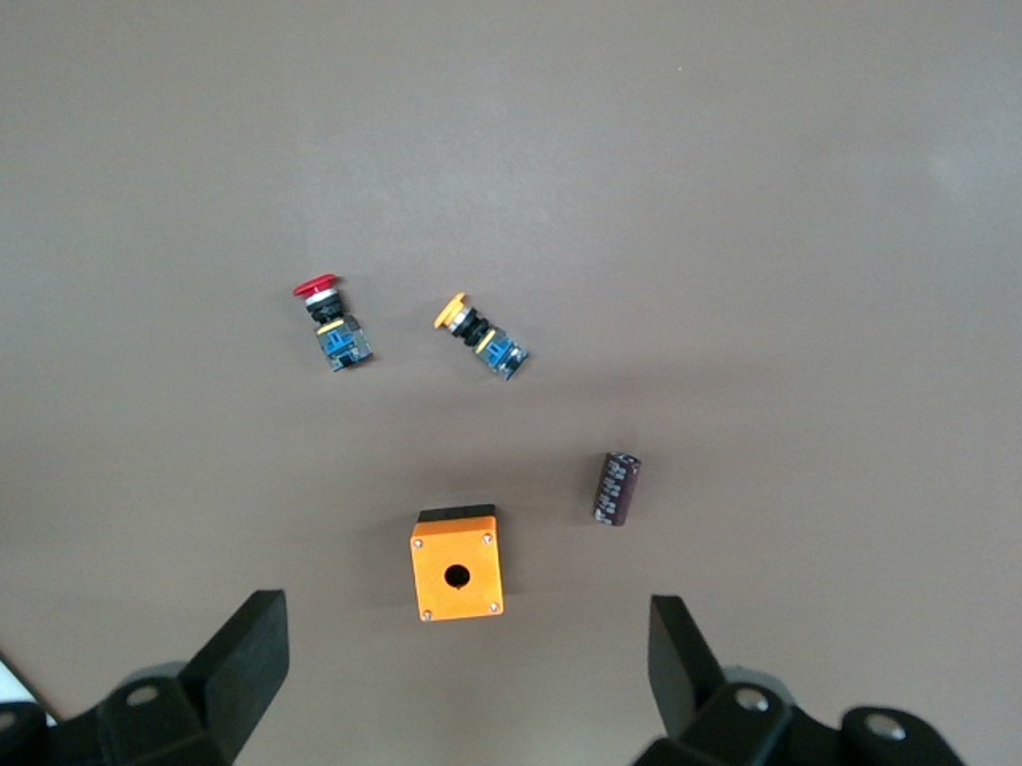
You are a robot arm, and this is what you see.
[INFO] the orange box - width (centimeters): 7.1
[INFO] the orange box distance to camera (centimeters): 51.8
